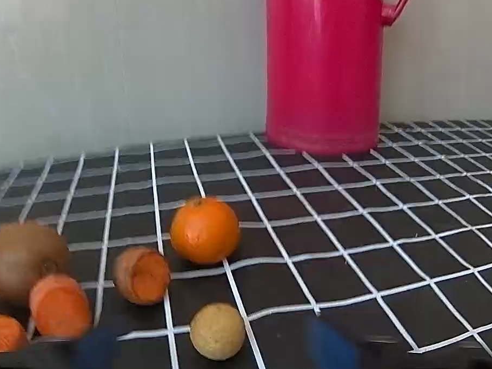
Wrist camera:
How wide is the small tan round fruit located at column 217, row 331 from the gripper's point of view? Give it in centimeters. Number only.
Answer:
2.6
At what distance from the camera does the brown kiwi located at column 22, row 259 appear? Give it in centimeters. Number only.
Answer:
19.4
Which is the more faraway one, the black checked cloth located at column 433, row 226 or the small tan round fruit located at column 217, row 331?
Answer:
black checked cloth
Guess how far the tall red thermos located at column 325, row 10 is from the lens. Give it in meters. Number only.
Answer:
0.346
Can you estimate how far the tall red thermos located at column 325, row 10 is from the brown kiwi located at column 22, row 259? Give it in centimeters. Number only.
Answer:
34.3
